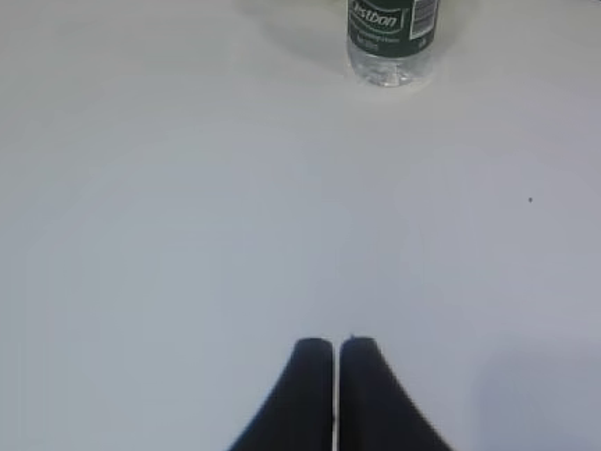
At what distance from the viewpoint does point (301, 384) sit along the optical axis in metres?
0.099

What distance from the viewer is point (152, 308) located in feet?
1.248

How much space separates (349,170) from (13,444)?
0.239 metres

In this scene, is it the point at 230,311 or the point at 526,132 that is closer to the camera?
the point at 230,311

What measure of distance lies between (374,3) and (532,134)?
0.134 m

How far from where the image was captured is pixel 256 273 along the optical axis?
391 millimetres

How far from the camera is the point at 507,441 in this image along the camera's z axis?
33.1 cm

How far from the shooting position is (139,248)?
1.324ft

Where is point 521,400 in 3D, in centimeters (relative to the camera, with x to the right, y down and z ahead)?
(11.0, 8.7, 34.3)

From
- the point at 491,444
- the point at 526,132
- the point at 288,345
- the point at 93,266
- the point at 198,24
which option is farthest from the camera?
the point at 198,24

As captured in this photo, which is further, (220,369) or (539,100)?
(539,100)

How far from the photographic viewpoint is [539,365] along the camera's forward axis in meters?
0.353

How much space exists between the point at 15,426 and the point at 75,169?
0.165 m

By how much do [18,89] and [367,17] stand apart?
0.813 feet

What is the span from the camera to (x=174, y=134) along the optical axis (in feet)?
1.497

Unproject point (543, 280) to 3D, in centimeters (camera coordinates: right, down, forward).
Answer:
(13.6, 3.1, 38.2)

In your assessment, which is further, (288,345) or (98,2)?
(98,2)

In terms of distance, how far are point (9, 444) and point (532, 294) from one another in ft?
0.916

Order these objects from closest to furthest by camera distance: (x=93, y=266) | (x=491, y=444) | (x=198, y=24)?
(x=491, y=444) < (x=93, y=266) < (x=198, y=24)

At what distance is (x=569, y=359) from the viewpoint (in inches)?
13.94

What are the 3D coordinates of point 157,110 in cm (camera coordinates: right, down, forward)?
(-9.7, -7.9, 47.0)

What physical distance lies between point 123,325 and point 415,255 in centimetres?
16.7

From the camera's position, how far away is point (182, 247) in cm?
40.3
